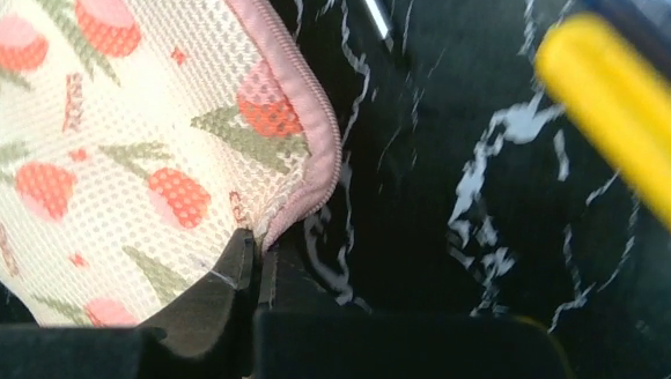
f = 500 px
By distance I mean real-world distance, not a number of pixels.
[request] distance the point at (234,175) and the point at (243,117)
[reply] 1.7 centimetres
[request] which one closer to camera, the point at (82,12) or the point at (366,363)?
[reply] The point at (366,363)
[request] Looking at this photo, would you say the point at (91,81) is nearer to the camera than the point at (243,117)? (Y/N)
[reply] N
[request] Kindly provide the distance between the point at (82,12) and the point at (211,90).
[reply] 5.6 centimetres
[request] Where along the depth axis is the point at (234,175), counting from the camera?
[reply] 14.3 centimetres
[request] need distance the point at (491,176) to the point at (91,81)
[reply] 12.8 centimetres
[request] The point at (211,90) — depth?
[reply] 14.0 centimetres
